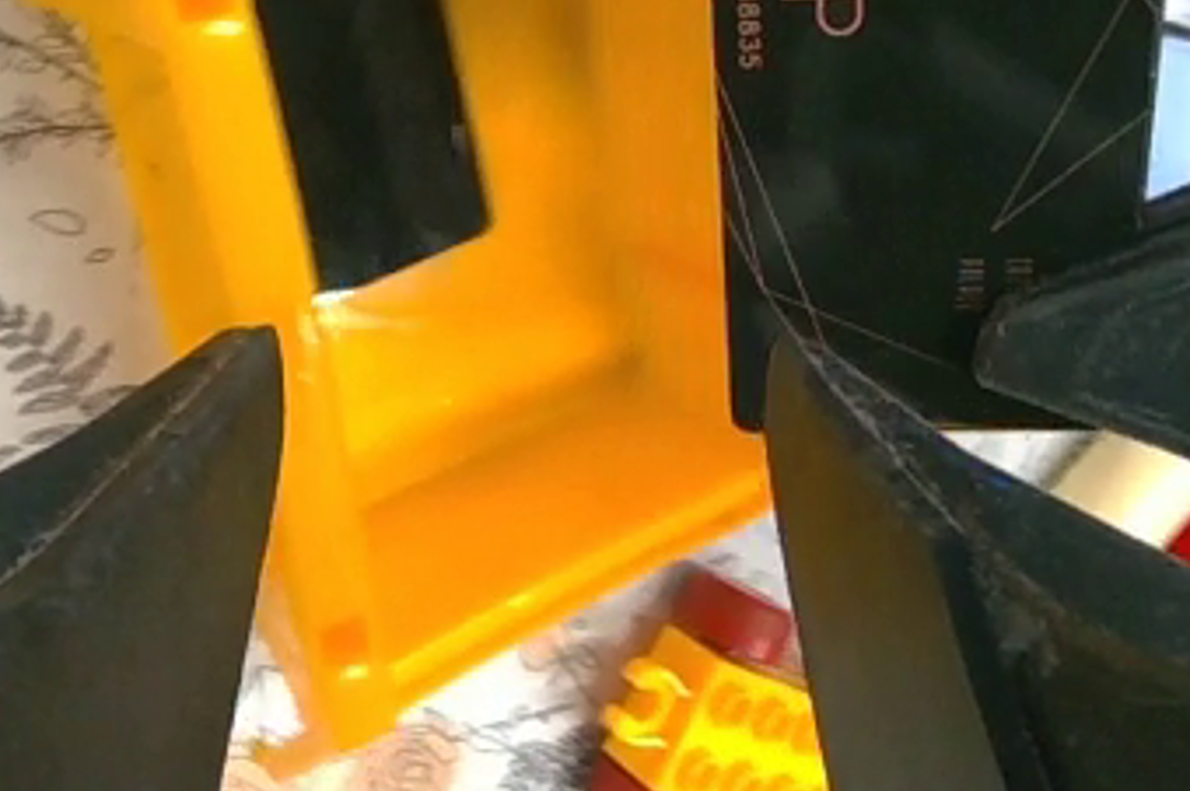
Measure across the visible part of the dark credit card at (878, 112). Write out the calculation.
Physical size ≈ 5.4 cm
Edge pixels: (721, 114), (1148, 109)
Size in pixels = √((1148 - 721)² + (114 - 109)²) = 427 px
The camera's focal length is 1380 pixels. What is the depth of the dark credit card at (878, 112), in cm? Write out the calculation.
Distance from the camera = focal length × physical size / size in pixels = 1380 × 5.4 / 427 = 17.5 cm
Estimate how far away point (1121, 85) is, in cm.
17.1
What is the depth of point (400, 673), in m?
0.23
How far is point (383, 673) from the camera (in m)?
0.20
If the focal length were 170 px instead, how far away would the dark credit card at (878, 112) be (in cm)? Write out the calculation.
Distance from the camera = focal length × physical size / size in pixels = 170 × 5.4 / 427 = 2.1 cm
